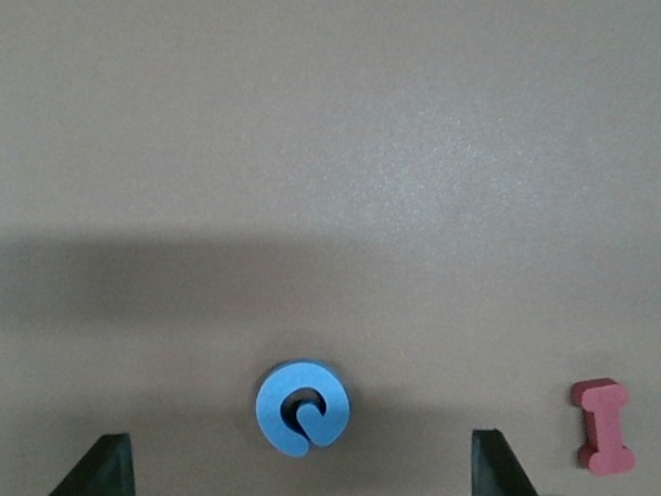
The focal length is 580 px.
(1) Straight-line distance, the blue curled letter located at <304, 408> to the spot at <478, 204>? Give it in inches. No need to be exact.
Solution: about 4in
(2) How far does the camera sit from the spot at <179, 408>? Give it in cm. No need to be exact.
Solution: about 20cm
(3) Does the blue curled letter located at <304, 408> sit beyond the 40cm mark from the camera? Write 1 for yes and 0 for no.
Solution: 0
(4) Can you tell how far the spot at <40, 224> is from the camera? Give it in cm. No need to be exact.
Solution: about 20cm
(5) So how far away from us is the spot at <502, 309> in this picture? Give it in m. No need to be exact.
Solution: about 0.21m
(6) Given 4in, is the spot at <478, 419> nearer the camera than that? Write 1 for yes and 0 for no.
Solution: 0
